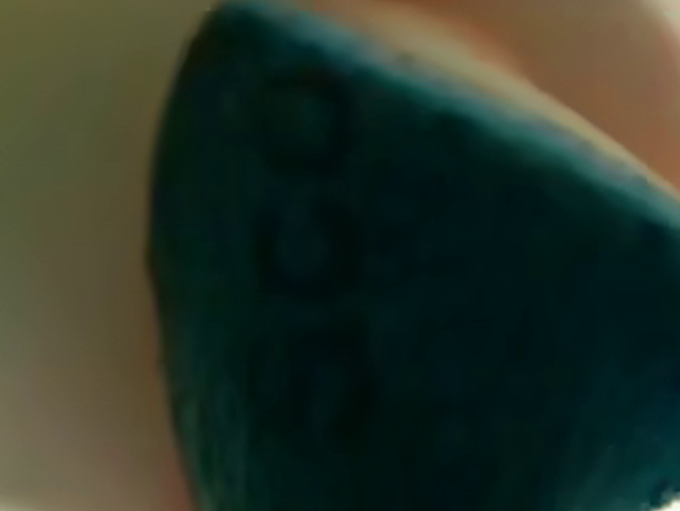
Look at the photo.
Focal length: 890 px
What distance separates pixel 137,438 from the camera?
Roughly 3.7 in
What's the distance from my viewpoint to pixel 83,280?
Roughly 3.5 in
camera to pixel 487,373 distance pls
Roughly 2.8 in
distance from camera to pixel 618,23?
Roughly 3.7 in
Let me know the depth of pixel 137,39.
Roughly 3.3 in
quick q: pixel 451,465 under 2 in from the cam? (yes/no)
No
